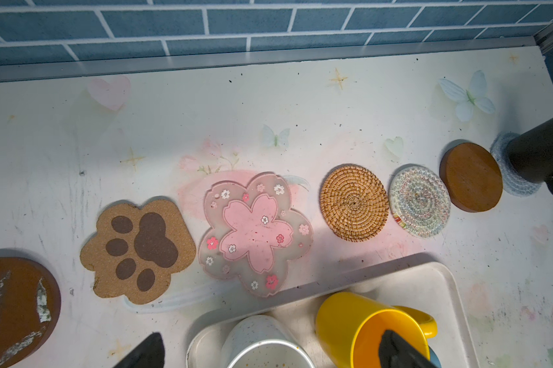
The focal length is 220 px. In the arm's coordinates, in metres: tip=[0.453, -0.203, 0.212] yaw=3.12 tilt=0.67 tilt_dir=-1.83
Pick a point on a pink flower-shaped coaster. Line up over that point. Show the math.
Pink flower-shaped coaster: pixel (256, 234)
Spot straight below the gripper: (244, 277)
Offset right in the picture ≈ 0.015 m
Offset up in the picture ≈ 0.052 m
Picture right, in the arm's axes = (cos(yaw), sin(yaw)) = (cos(3.12), sin(3.12)) = (-1.000, 0.022)
Picture up, in the arm's axes = (-sin(yaw), cos(yaw)) = (-0.022, -1.000)
Move = offset right × picture right + offset up × picture up = 0.015 × (-1.000, 0.022) + 0.052 × (-0.022, -1.000) = (-0.016, -0.052) m
New position = tip + move = (0.453, -0.203) + (-0.016, -0.052) = (0.437, -0.255) m
Length of the move = √((-0.016)² + (-0.052)²) = 0.054 m
Lined up already (within 0.02 m)? 0.054 ≥ 0.02, so no
